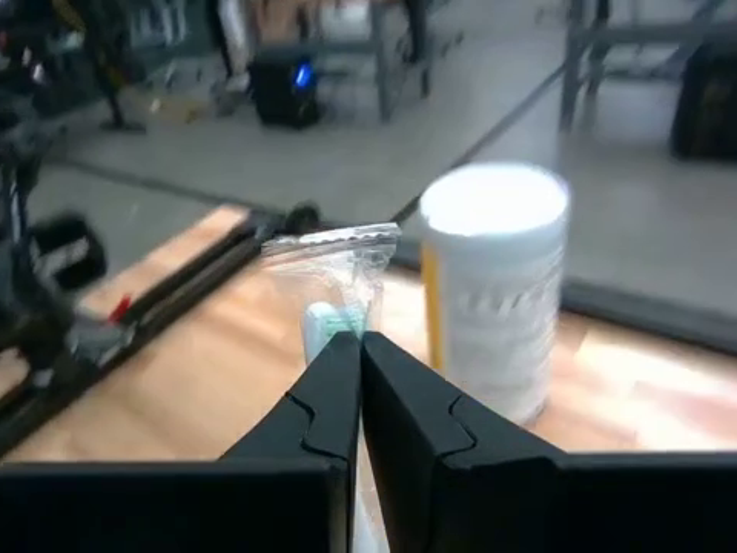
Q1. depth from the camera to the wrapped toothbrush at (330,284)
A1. approx. 0.12 m

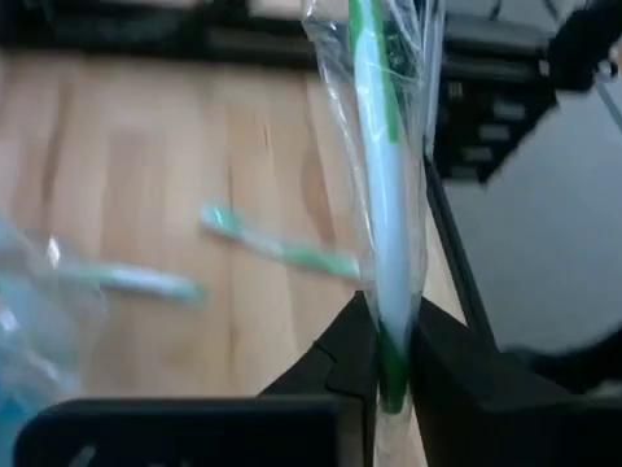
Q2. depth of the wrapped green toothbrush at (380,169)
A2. approx. 0.09 m

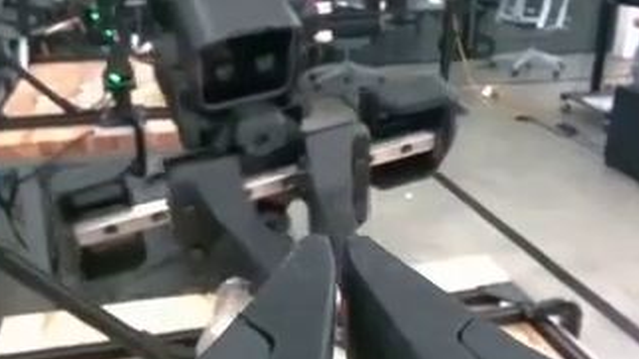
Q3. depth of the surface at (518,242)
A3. approx. 2.95 m

